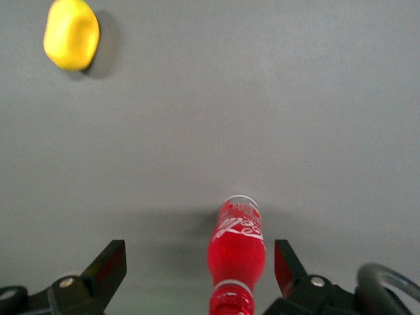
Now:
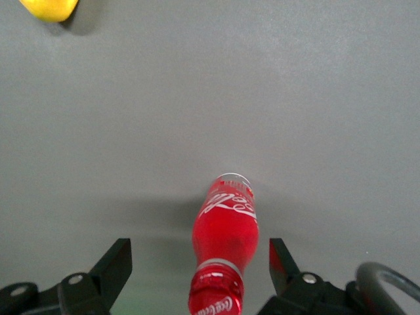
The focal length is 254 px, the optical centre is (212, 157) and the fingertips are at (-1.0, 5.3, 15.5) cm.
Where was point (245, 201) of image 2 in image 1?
[252, 224]
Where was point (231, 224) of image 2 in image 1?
[240, 247]
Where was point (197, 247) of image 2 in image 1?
[212, 269]
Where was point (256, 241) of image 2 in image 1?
[264, 261]
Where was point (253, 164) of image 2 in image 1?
[258, 186]
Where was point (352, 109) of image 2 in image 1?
[346, 132]
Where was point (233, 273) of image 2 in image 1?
[245, 292]
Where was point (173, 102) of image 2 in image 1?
[182, 133]
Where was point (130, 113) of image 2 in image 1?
[143, 144]
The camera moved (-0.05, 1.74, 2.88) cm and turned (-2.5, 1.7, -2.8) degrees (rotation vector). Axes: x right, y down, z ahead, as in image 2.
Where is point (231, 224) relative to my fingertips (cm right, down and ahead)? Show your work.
Same point in image 1: (240, 247)
Lens distortion: small, but there's too little parallax to triangulate reliably
Depth ≈ 16.0 cm
Right of the camera = (x - centre x) × depth / focal length = (231 - 212) × 16.0 / 254 = 1.2 cm
Down from the camera = (y - centre y) × depth / focal length = (224 - 157) × 16.0 / 254 = 4.2 cm
Offset = (right, down, depth) - fingertips = (1.2, 4.2, 16.0) - (-1.0, 5.3, 15.5) = (2.2, -1.1, 0.5) cm
Between the fingers? maybe
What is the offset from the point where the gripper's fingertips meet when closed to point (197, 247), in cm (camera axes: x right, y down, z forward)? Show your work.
Same point in image 1: (212, 269)
Lens distortion: small
Without the rotation = (212, 269) rotated by (2.5, -1.7, 2.8) degrees = (199, 256)
Shift in y = 256 - 247 = 9 px, too small to triangulate
Depth ≈ 15.4 cm
Right of the camera = (x - centre x) × depth / focal length = (197 - 212) × 15.4 / 254 = -0.9 cm
Down from the camera = (y - centre y) × depth / focal length = (247 - 157) × 15.4 / 254 = 5.5 cm
Offset = (right, down, depth) - fingertips = (-0.9, 5.5, 15.4) - (-1.0, 5.3, 15.5) = (0.1, 0.2, -0.1) cm
Between the fingers? yes
